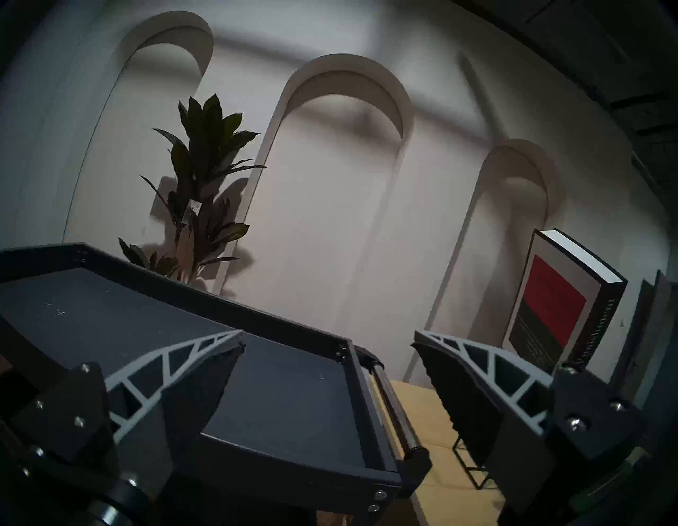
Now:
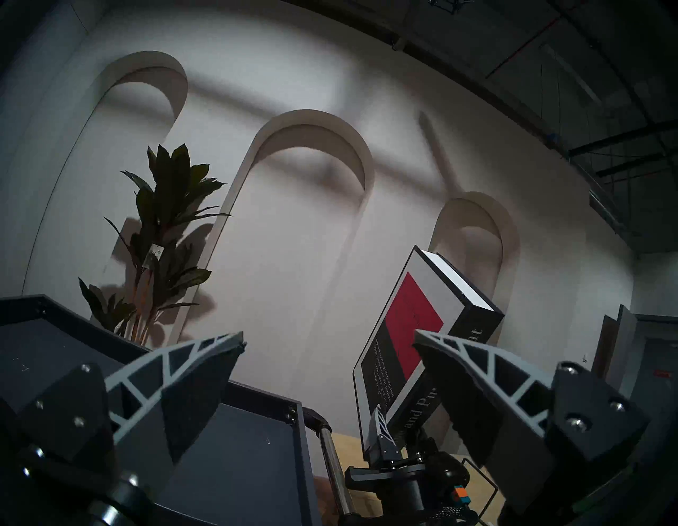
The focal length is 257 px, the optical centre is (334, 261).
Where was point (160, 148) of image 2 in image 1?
[191, 100]
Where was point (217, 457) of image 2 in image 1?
[272, 391]
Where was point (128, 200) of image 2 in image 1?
[162, 160]
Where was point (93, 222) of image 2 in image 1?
[128, 184]
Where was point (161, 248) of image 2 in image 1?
[199, 204]
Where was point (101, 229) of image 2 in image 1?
[137, 190]
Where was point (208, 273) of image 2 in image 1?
[246, 227]
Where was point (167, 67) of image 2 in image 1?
[190, 26]
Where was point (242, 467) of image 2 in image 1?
[297, 401]
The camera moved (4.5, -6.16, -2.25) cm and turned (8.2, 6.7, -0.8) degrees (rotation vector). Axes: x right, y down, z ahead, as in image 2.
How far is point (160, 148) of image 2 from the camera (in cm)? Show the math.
In image 1: (191, 100)
Lens distortion: too large to triangulate
Estimated depth ≈ 104.7 cm
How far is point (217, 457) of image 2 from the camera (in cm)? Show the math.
In image 1: (272, 391)
Lens distortion: too large to triangulate
Estimated depth ≈ 36.7 cm
